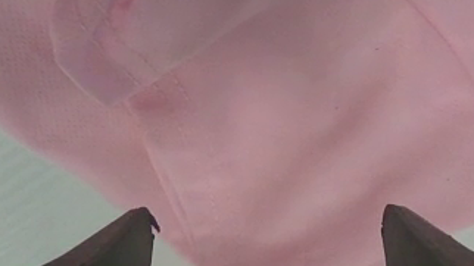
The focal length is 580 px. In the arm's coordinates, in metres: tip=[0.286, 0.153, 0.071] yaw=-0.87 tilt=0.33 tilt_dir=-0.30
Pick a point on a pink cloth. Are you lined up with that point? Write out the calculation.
Pink cloth: pixel (280, 13)
Going straight down, the gripper lands at: (223, 107)
Offset right in the picture ≈ 0.019 m
Offset up in the picture ≈ 0.033 m
Picture right, in the arm's axes = (cos(yaw), sin(yaw)) = (cos(-0.87), sin(-0.87)) = (0.645, -0.764)
Picture up, in the arm's axes = (-sin(yaw), cos(yaw)) = (0.764, 0.645)
Move = offset right × picture right + offset up × picture up = 0.019 × (0.645, -0.764) + 0.033 × (0.764, 0.645) = (0.037, 0.007) m
Target = tip + move = (0.286, 0.153) + (0.037, 0.007) = (0.323, 0.160) m
Distance to move = √(0.037² + 0.007²) = 0.038 m
Lined up (within 0.02 m)? 0.038 ≥ 0.02, so no
